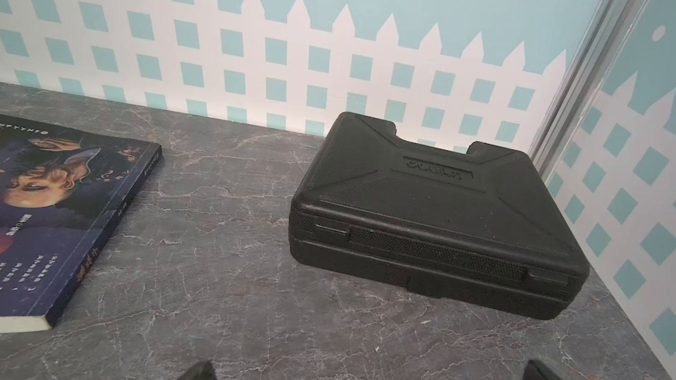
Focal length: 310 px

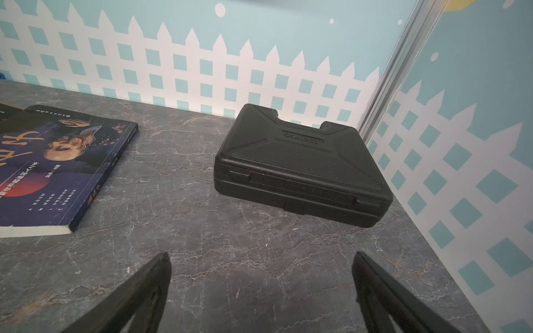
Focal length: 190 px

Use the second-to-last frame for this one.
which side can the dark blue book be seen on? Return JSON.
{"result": "left"}
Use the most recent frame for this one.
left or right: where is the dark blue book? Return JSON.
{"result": "left"}
